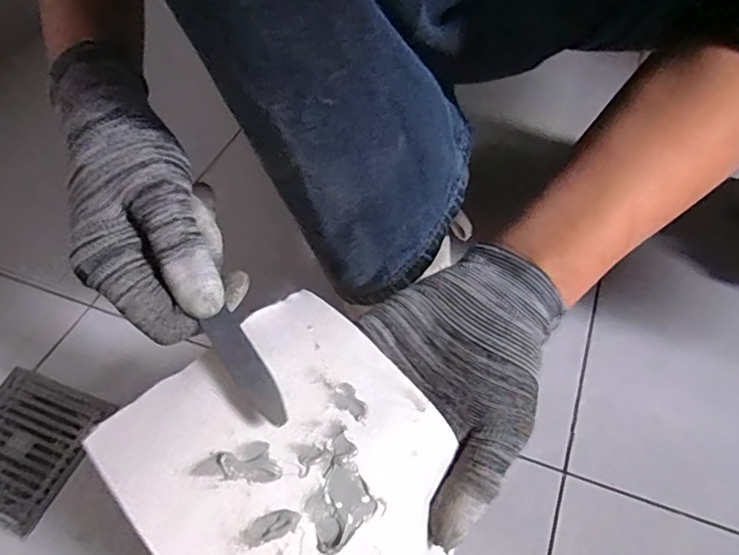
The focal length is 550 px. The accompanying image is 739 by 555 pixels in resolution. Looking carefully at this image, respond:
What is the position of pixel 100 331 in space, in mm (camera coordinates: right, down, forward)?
(-225, 45, 456)

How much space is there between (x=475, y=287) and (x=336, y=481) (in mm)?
113

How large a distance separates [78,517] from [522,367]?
312mm

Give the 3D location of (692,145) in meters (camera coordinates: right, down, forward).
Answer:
(0.165, -0.067, 0.286)

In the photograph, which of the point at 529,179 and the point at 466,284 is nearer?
the point at 466,284

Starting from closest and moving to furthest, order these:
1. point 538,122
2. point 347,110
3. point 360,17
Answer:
1. point 360,17
2. point 347,110
3. point 538,122

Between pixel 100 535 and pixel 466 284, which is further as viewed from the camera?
pixel 100 535

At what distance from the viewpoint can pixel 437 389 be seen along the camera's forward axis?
25.3 cm

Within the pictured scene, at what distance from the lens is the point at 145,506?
207 mm

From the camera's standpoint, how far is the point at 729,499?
35.7cm

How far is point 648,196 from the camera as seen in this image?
11.18 inches

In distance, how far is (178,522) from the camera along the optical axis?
207mm

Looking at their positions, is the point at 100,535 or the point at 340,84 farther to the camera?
the point at 100,535

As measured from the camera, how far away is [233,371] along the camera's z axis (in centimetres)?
23.3

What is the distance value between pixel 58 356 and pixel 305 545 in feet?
1.065

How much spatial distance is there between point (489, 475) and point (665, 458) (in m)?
0.207

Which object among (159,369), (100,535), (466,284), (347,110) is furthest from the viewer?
(159,369)

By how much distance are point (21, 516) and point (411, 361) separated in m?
0.301

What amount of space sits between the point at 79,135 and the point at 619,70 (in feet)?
1.754

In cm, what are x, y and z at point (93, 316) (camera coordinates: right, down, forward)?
(-23.5, 3.3, 46.5)

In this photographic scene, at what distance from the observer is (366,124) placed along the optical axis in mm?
240

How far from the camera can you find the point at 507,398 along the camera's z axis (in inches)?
9.60

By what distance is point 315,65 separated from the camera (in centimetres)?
20.6
